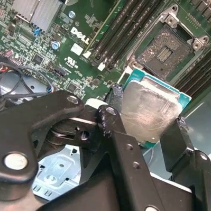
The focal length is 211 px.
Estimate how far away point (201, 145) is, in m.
0.267
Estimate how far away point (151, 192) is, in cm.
7.0
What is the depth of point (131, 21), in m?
0.255
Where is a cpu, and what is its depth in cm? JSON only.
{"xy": [150, 108], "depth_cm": 13.8}
